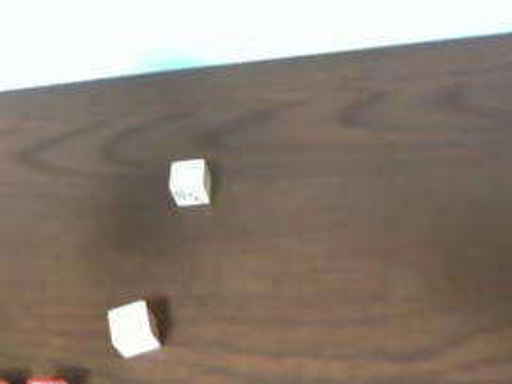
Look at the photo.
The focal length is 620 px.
Does the cube at [131, 318] measure narrower than 3in? -> yes
Right or left? Which way must the cube at [131, 318] be moved for it to appear horizontally centred in the photo? -> right
